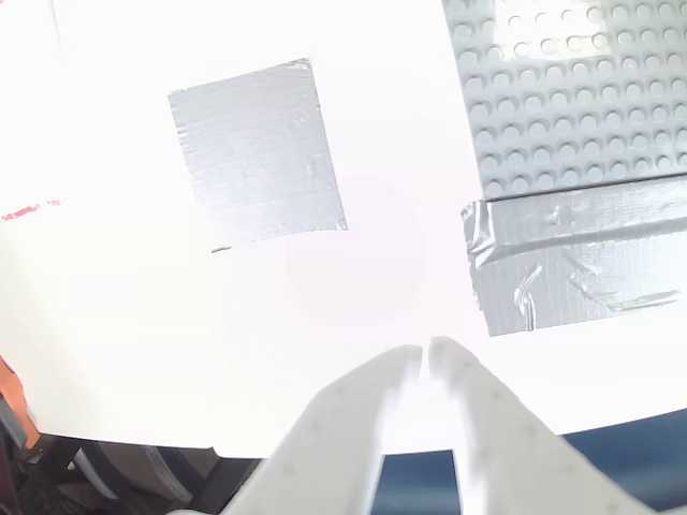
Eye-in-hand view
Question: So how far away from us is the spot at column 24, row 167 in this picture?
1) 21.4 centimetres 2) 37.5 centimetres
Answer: 1)

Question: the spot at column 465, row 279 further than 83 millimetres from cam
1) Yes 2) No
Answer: 1)

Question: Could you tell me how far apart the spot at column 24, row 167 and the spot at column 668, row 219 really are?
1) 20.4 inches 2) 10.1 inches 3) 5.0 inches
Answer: 2)

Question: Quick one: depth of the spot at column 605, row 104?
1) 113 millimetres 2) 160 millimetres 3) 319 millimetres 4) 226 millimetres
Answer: 2)

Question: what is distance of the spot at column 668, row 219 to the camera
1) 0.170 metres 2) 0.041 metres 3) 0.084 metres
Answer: 1)

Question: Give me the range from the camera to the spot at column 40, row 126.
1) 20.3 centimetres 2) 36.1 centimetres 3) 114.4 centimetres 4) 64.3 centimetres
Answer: 1)

